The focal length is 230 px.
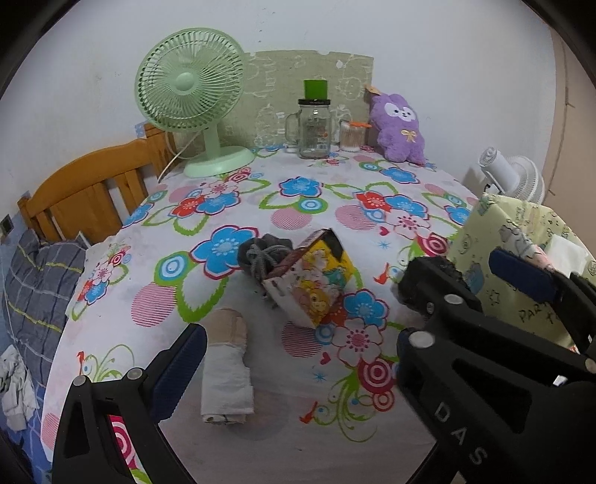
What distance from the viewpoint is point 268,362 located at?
161 mm

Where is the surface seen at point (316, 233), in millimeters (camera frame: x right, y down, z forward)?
(13, -23, 197)

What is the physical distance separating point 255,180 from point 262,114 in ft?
0.888

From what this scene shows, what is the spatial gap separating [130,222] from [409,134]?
63.9cm

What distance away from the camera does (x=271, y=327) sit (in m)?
0.185

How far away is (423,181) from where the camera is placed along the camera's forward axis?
1.354 ft

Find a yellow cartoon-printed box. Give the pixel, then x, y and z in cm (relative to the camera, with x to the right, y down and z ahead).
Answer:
(310,283), at (0.8, 1.7, 17.3)

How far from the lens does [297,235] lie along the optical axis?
276 millimetres

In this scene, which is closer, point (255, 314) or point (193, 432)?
point (193, 432)

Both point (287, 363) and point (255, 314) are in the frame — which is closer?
point (287, 363)

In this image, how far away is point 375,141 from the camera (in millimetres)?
561

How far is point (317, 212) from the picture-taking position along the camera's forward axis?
314 millimetres

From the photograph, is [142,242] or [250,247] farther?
[142,242]

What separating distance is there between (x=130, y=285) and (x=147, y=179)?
21.02 inches

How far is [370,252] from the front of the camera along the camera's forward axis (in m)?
0.250

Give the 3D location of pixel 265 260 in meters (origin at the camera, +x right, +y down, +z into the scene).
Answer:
(-0.029, 0.000, 0.187)

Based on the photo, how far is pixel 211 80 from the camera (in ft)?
0.924

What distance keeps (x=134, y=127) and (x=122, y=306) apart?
0.590m
